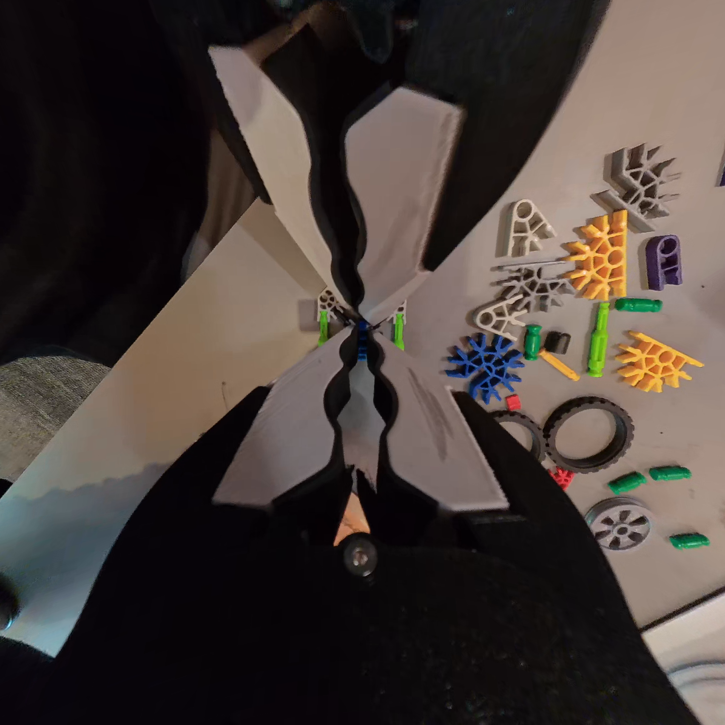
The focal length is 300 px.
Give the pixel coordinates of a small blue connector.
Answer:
[363,348]

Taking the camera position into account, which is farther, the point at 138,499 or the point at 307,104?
the point at 138,499

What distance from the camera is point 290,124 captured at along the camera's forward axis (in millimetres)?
73

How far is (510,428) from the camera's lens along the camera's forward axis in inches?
6.78

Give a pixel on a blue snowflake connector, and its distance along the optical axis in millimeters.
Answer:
[486,363], 154 millimeters

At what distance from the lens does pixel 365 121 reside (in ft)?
0.204

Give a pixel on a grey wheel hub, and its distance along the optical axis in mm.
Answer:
(620,525), 180 mm

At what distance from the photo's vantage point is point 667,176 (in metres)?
0.126

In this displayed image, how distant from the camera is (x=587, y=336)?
15.4 cm

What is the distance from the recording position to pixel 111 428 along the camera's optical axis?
0.604 ft

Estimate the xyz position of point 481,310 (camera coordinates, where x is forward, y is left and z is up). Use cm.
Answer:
(14.7, -5.8, 2.5)

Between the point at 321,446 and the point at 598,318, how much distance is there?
15.0 centimetres

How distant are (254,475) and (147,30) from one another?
24.5cm

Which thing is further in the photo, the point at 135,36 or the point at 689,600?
the point at 689,600

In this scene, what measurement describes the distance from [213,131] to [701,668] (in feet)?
1.692

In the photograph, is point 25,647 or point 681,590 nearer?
point 25,647

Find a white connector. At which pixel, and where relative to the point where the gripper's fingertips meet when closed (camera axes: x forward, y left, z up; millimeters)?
(326, 304), offset (0, 19, 14)

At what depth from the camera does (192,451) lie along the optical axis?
7.5 cm

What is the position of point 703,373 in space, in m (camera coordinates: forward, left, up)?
(0.156, -0.175, -0.006)

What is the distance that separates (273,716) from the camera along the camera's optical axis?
1.44 inches

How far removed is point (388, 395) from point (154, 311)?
0.229 metres
